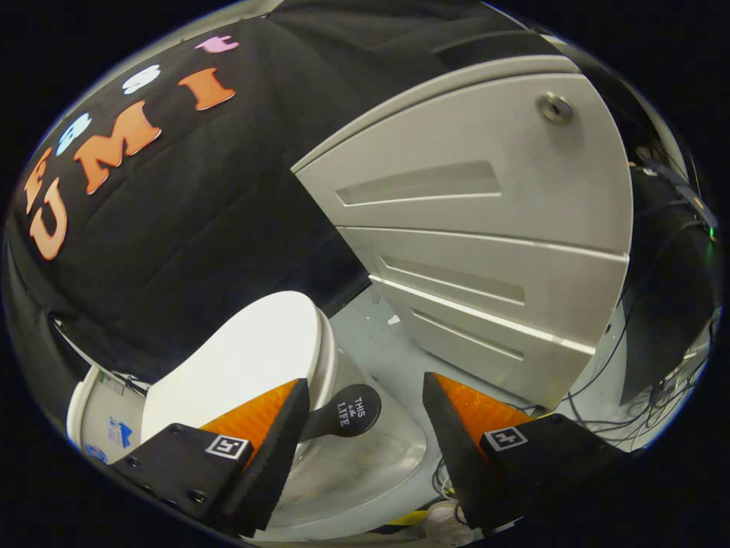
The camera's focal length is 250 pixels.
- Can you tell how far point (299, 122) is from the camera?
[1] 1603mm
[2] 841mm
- 2
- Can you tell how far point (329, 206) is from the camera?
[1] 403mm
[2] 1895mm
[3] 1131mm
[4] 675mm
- 1
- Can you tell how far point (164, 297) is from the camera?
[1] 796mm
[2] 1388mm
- 1
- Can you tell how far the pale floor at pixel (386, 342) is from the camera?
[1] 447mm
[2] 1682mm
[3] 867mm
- 3
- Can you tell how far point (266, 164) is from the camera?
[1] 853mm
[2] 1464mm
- 1
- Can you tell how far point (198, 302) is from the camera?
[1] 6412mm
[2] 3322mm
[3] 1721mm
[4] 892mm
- 4
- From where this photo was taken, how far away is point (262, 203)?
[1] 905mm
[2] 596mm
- 1
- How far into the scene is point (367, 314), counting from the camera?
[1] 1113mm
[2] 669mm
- 1
